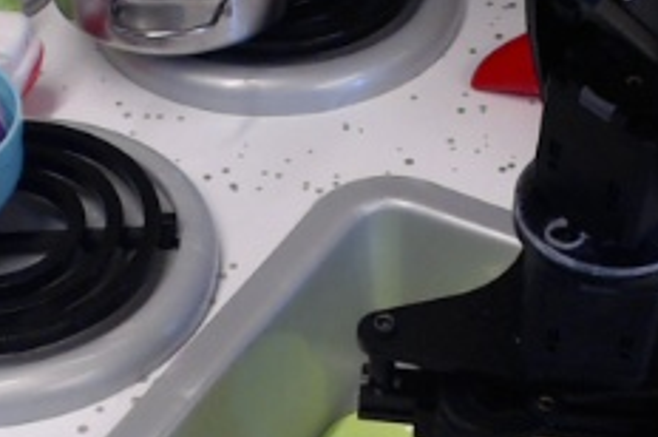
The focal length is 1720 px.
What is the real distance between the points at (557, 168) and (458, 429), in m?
0.074
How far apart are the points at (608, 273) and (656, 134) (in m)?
0.035
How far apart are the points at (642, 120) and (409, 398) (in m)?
0.104
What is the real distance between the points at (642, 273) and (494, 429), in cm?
6.9
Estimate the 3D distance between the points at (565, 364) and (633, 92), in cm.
7.4
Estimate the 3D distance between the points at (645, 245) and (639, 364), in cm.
3.9
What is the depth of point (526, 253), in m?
0.399
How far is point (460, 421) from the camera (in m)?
0.400
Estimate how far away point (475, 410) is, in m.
0.402
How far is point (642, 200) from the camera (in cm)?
34.1
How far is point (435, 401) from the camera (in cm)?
40.3
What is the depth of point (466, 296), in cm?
40.6
